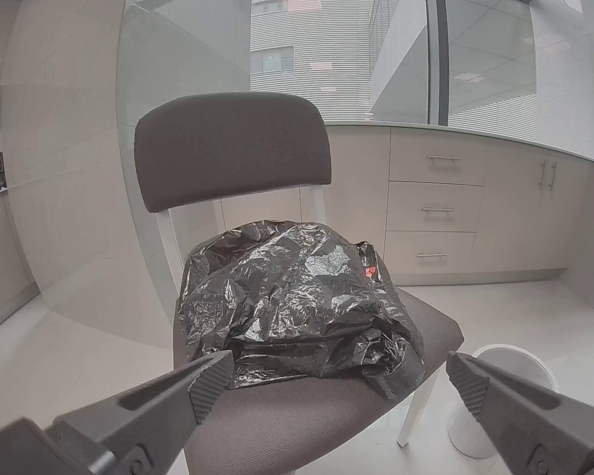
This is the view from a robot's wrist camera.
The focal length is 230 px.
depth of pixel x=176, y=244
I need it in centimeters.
43.5 centimeters

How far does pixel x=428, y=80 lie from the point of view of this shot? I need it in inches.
42.6 inches

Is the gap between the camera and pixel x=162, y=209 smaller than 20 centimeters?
No

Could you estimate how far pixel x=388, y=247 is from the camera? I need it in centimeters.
98.8 centimeters

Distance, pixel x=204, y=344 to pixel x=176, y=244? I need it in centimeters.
26.9 centimeters

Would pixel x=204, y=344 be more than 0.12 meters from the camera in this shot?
Yes

